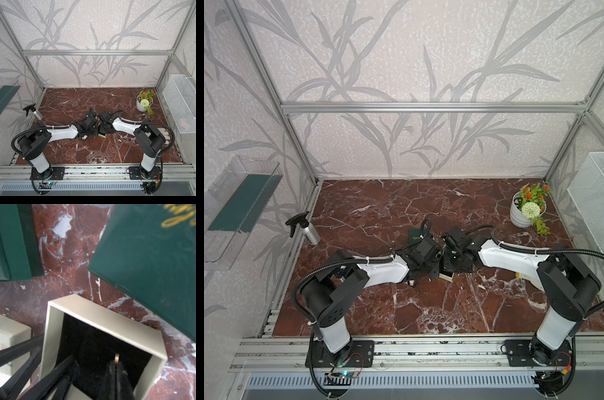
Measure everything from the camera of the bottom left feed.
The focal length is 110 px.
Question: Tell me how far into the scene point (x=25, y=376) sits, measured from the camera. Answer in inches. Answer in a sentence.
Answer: Measured from the camera, point (x=25, y=376) is 5.0 in away.

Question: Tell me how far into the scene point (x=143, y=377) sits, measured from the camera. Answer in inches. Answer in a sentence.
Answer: Measured from the camera, point (x=143, y=377) is 3.2 in away.

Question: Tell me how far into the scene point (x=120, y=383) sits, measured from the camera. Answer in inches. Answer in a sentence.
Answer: Measured from the camera, point (x=120, y=383) is 2.6 in away.

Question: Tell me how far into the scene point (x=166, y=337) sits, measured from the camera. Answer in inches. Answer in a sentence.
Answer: Measured from the camera, point (x=166, y=337) is 3.4 in away.

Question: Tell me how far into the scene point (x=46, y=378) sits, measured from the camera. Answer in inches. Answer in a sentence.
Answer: Measured from the camera, point (x=46, y=378) is 3.4 in away.

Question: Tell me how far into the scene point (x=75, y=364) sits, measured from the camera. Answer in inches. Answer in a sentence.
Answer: Measured from the camera, point (x=75, y=364) is 4.2 in away.

